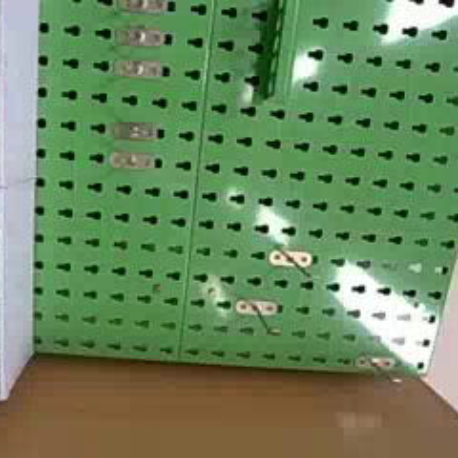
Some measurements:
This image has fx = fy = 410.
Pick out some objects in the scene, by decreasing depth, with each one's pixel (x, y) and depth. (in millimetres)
- metal pegboard hook: [382, 367], 889 mm
- green metal bracket: [277, 69], 701 mm

